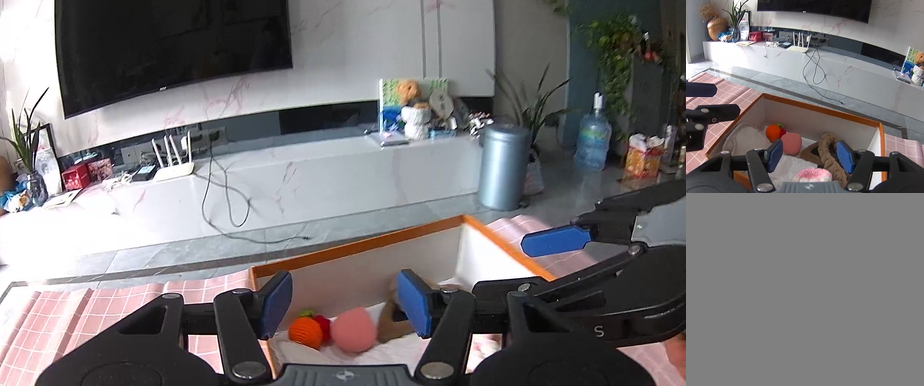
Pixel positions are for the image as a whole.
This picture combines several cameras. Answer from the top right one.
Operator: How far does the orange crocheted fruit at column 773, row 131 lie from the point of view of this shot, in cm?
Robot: It's roughly 37.7 cm from the lens.
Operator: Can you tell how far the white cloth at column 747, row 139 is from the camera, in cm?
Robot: Approximately 29.4 cm.
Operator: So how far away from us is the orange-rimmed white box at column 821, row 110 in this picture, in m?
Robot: 0.348 m, roughly.
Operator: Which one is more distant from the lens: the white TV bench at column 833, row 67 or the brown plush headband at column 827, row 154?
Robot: The farther one is the white TV bench.
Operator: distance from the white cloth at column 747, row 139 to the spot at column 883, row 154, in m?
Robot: Just about 0.270 m.
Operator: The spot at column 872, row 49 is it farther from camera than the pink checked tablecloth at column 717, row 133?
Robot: Yes
